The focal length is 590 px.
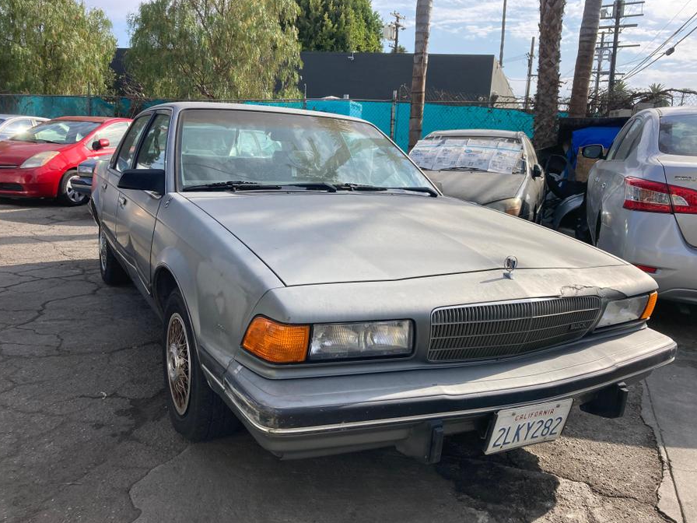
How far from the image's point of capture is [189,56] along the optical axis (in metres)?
17.9

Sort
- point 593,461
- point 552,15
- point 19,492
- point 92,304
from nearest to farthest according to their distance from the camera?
point 19,492 < point 593,461 < point 92,304 < point 552,15

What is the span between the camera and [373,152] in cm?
380

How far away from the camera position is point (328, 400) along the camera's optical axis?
186cm

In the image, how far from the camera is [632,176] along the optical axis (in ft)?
14.1

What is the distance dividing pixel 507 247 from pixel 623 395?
774mm

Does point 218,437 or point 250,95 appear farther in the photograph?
point 250,95

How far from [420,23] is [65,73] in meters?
15.9

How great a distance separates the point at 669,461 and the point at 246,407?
2.11 m

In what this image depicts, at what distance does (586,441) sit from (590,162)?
7824 mm

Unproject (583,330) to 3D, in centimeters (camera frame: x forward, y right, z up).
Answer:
(246, 98, -29)

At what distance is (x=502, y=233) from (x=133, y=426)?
80.5 inches

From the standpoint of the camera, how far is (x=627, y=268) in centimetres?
275

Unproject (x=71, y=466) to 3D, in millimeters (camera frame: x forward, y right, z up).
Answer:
(2502, -1184, -877)

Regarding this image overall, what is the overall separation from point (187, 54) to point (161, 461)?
57.0 feet

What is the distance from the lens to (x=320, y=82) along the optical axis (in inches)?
1165

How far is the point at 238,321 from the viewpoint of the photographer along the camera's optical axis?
6.75 feet

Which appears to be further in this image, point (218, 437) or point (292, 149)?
point (292, 149)

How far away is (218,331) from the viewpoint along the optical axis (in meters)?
2.18

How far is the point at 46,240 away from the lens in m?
7.12

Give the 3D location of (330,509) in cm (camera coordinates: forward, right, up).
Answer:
(231, -7, -98)

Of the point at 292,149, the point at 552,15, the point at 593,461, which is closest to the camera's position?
the point at 593,461

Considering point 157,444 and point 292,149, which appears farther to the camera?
point 292,149
